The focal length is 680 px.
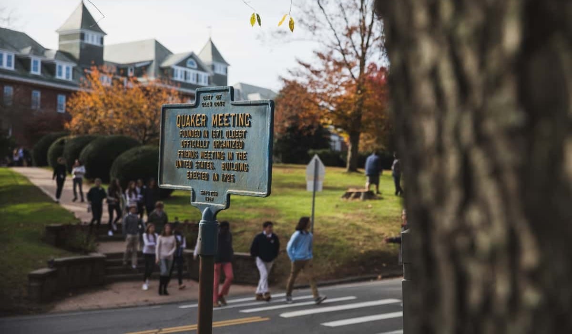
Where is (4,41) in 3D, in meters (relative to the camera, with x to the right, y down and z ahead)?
(-21.68, -9.64, 52.72)

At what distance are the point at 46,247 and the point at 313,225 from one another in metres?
7.75

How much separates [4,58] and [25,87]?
3.14 m

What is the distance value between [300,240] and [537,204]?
1389cm

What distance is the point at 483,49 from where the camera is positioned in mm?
1574

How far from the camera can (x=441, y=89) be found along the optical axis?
67.1 inches

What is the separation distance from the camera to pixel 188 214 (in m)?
24.8

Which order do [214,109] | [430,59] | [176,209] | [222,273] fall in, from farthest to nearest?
1. [176,209]
2. [222,273]
3. [214,109]
4. [430,59]

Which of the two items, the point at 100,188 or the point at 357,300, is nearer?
the point at 357,300

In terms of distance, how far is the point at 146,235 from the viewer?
16828 millimetres

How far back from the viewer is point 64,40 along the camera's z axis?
242ft

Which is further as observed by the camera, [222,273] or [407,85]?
[222,273]

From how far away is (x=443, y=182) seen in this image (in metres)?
1.71

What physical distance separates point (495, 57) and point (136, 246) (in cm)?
1794

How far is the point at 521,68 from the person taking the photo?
1479 mm

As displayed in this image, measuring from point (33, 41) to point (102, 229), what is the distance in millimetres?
51112

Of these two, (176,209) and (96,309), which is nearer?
(96,309)

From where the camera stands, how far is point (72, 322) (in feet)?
43.3

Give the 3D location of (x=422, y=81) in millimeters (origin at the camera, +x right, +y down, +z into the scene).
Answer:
(345, -217, 1736)

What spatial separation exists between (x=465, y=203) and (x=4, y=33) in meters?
47.1

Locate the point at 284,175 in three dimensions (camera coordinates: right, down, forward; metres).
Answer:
(-0.09, 0.49, 38.09)

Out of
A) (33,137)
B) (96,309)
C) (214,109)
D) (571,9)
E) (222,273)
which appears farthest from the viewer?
(33,137)

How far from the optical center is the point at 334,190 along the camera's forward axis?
104 feet
